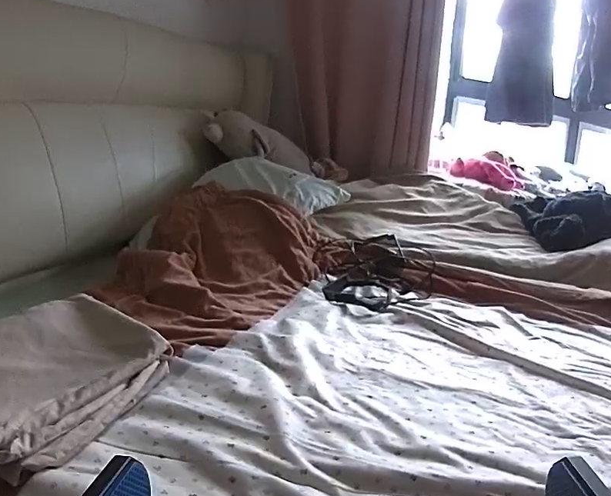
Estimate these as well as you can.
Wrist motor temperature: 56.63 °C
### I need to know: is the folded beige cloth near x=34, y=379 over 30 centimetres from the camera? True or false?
true

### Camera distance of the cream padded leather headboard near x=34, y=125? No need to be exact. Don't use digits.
eighty-nine centimetres

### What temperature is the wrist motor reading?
56.63 °C

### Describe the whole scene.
An unmade bed with a cream headboard is covered in rumpled sheets and blankets, with a pillow, a plush toy and a tangle of dark cables on it. Behind it are a pinkish curtain and a bright window with dark clothes hanging in front. Two gripper tips show at the bottom edge of the photo.

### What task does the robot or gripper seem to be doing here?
It seems to be tidying or making up a messy bed.

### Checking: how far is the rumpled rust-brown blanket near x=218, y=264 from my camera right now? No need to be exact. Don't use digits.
one hundred seven centimetres

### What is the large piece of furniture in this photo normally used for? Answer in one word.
Sleeping

